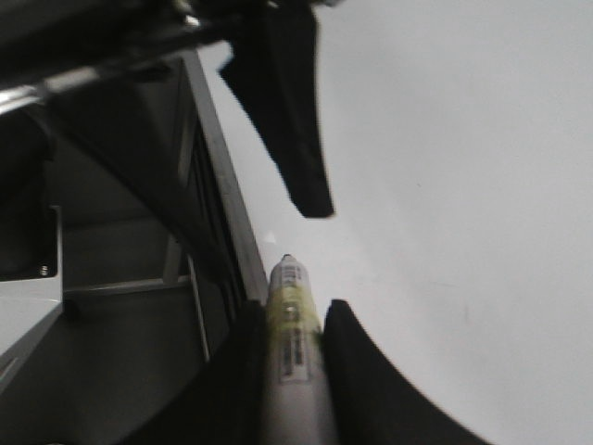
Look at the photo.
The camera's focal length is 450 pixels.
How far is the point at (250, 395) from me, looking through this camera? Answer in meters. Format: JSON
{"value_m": 0.074}
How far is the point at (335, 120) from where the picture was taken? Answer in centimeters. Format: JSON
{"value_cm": 42.4}
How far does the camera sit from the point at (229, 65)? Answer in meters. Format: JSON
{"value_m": 0.192}
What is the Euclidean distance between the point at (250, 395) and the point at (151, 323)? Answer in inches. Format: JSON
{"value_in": 46.4}
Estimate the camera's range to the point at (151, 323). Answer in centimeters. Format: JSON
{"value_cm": 116.4}
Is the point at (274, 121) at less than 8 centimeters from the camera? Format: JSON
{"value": false}
